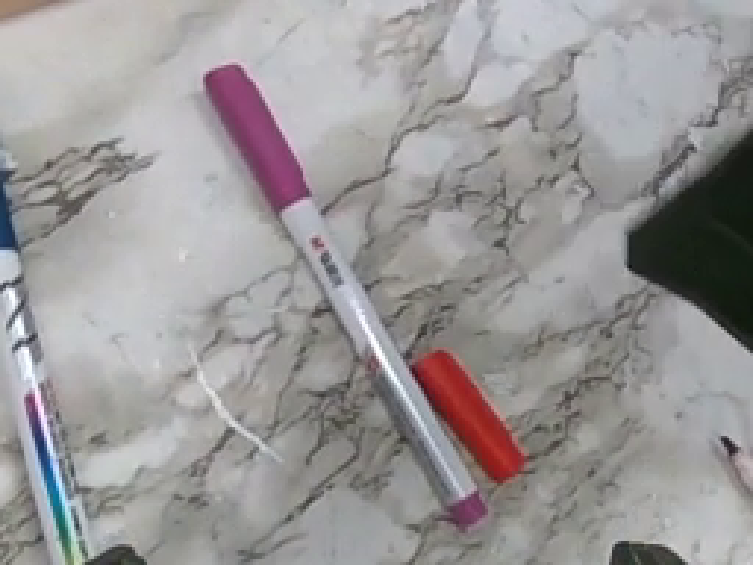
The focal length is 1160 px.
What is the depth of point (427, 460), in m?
0.32
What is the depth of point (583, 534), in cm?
34.1
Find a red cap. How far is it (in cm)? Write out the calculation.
Location: (445, 384)
Edge pixels: (427, 357), (512, 474)
Size in pixels = sqrt((512 - 427)**2 + (474 - 357)**2) = 145 px
Real size ~ 4.0 cm
Distance from the camera = focal length * real size / size in pixels = 1160 * 4.0 / 145 = 32.0 cm
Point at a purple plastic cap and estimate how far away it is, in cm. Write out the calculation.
Location: (236, 101)
Edge pixels: (220, 69), (295, 202)
Size in pixels = sqrt((295 - 220)**2 + (202 - 69)**2) = 153 px
Real size ~ 4.1 cm
Distance from the camera = focal length * real size / size in pixels = 1160 * 4.1 / 153 = 31.1 cm
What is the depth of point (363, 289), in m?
0.33
